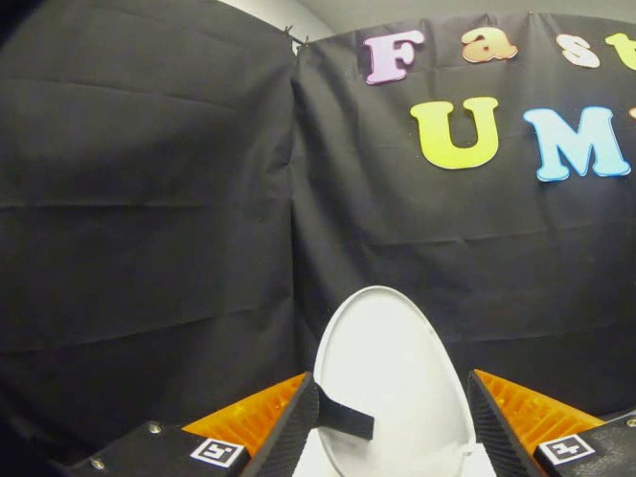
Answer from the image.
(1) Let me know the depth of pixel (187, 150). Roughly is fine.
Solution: 93 cm
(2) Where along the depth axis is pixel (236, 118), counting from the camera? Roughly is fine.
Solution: 111 cm
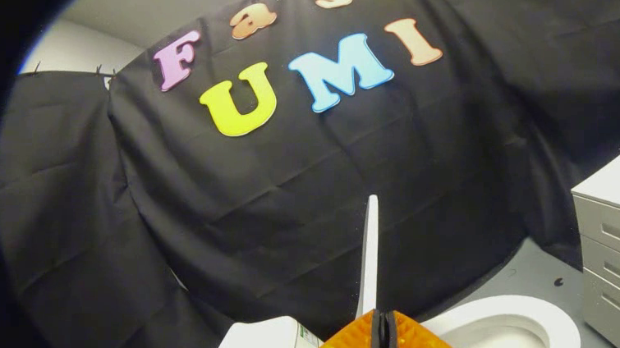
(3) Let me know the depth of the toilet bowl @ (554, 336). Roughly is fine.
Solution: 21 cm
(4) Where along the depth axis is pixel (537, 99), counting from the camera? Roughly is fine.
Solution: 80 cm
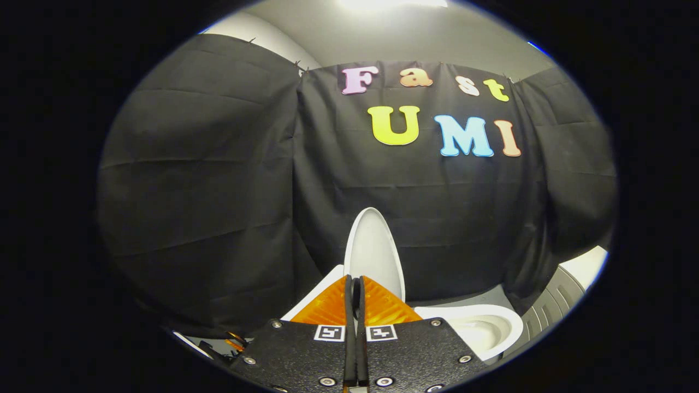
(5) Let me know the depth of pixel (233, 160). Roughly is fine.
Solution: 70 cm
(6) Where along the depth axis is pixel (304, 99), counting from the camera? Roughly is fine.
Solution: 109 cm
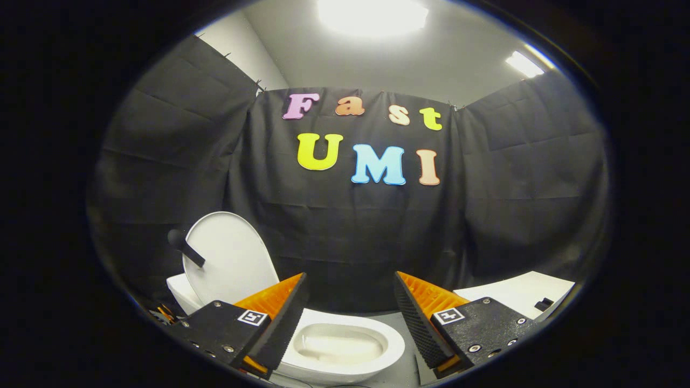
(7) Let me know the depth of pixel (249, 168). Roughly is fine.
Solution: 110 cm
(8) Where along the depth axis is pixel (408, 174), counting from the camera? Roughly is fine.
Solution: 121 cm
